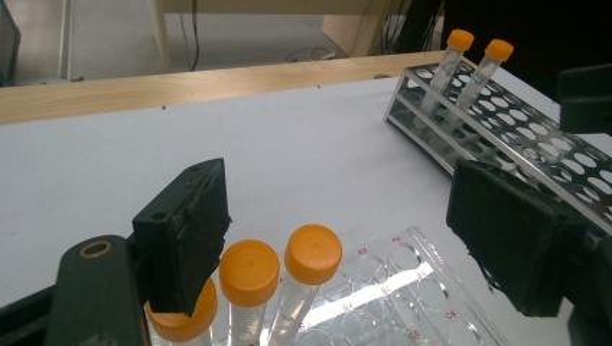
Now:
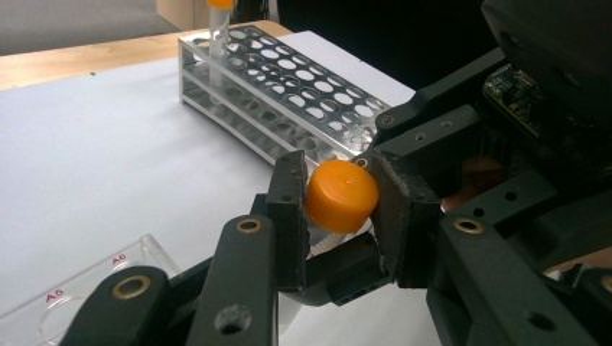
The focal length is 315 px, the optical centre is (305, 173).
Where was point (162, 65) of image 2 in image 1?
[369, 85]
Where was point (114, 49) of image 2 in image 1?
[326, 67]
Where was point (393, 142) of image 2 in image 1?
moved
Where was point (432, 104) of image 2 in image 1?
moved
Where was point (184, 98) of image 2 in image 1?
[388, 117]
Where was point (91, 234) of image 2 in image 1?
[328, 213]
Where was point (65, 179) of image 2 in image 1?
[308, 167]
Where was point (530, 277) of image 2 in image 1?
on the gripper
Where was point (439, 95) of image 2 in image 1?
moved
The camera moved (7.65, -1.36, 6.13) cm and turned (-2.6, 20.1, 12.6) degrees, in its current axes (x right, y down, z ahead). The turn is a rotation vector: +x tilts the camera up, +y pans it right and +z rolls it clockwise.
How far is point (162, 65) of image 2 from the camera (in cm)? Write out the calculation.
Same point in image 1: (369, 85)
Lens distortion: small
With the camera's turn undone = (369, 85) rotated by (2.6, -20.1, -12.6) degrees = (235, 69)
Disparity in x = 235 - 162 = 73 px
Pixels from centre = 235 - 305 = -70 px
Depth = (focal length * move right - pixels from centre * move ahead) / disparity = (315 * 7.65 - (-70) * 6.13) / 73 = (2409.75 - (-429.1)) / 73 = 2838.85 / 73 = 38.9 cm
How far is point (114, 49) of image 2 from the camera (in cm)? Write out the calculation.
Same point in image 1: (326, 67)
Lens distortion: small
With the camera's turn undone = (326, 67) rotated by (2.6, -20.1, -12.6) degrees = (186, 55)
Disparity in x = 186 - 114 = 72 px
Pixels from centre = 186 - 305 = -119 px
Depth = (focal length * move right - pixels from centre * move ahead) / disparity = (315 * 7.65 - (-119) * 6.13) / 72 = (2409.75 - (-729.47)) / 72 = 3139.22 / 72 = 43.6 cm
